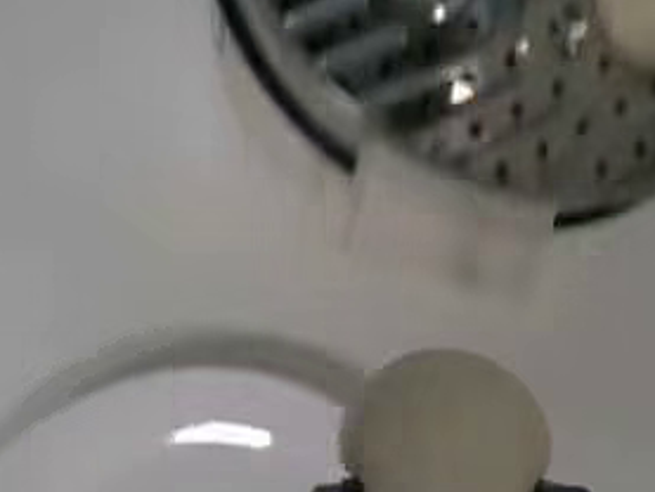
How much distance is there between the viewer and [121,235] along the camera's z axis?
1.613 feet

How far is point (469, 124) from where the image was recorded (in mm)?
376

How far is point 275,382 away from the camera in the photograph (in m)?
0.467

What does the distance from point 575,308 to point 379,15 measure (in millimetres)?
257

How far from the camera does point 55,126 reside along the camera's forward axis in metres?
0.496

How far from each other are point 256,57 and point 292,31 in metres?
0.029

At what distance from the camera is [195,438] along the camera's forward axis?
469mm

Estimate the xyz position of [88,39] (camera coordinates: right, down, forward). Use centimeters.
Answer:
(-14.4, -12.5, 50.6)

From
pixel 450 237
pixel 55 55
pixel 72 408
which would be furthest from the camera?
pixel 55 55

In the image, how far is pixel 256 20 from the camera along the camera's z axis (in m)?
0.336

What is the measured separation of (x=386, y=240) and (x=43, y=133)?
0.870 ft

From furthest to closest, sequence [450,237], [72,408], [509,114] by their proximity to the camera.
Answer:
[72,408]
[509,114]
[450,237]

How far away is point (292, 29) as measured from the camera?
0.369 m

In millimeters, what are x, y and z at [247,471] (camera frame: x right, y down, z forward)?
(-48, 139, 473)

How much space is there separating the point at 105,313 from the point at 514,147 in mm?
265

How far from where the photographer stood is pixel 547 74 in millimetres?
384

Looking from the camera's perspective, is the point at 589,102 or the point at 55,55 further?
the point at 55,55

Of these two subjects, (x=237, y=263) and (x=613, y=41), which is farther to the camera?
(x=237, y=263)

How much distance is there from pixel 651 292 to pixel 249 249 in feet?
0.926

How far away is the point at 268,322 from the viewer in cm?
49.5

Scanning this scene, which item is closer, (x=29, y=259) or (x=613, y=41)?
(x=613, y=41)

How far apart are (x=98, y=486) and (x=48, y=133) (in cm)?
21.3

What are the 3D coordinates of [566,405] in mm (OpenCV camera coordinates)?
(165, 110, 512)
